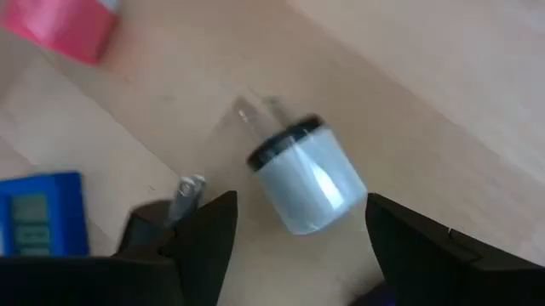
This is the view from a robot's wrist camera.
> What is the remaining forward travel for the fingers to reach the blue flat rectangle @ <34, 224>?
Depth-wise, along the approach, the blue flat rectangle @ <34, 224> lies in front of the fingers by 13 mm.
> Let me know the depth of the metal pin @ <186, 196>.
Relative to the camera, the metal pin @ <186, 196> sits at a depth of 105 mm.
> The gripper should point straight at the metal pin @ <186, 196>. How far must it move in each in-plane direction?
The alignment correction needed for the metal pin @ <186, 196> in the gripper's frame is 44 mm to the left and 5 mm up.
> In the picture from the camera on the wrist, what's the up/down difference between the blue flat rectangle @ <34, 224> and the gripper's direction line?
The gripper's vertical error to the blue flat rectangle @ <34, 224>, expressed in its own frame, is 19 mm down.
